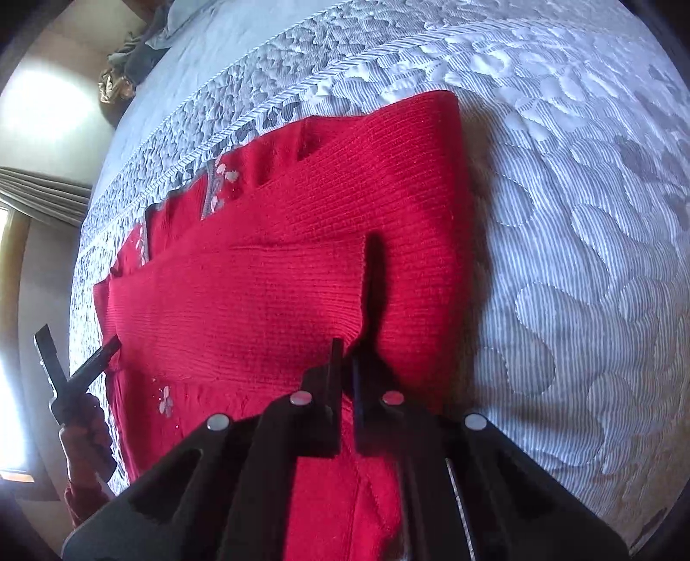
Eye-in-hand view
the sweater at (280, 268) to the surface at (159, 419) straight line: 8.5 inches.
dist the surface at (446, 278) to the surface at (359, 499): 4.1 inches.
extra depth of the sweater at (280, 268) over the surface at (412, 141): 1.3 inches.
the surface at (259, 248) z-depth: 5.3 inches.
